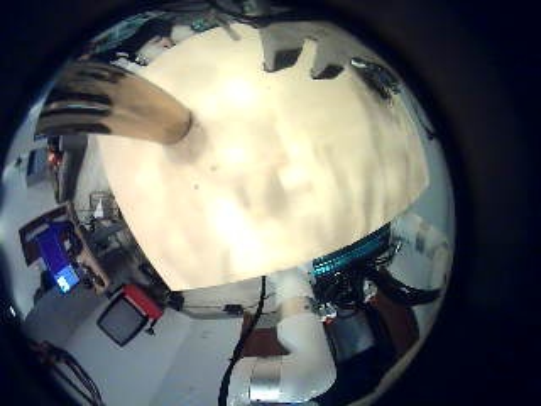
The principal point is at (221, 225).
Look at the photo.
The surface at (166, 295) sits 148.3 centimetres from the camera.
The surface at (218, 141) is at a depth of 22.8 centimetres.
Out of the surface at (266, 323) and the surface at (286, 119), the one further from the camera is the surface at (266, 323).
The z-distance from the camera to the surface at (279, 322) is 20.3 centimetres.
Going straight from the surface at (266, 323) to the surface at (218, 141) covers 185.1 centimetres.
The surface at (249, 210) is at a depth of 26.6 centimetres.
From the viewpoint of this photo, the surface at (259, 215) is 26.4 centimetres away.
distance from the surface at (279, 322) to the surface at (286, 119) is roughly 40.4 centimetres
